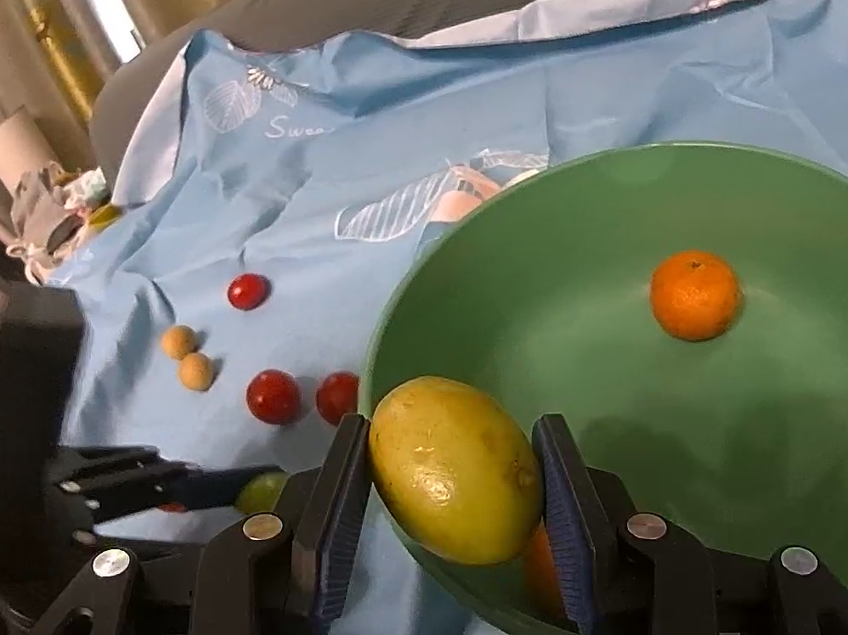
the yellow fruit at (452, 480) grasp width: 3.2 cm
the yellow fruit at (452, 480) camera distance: 9.5 cm
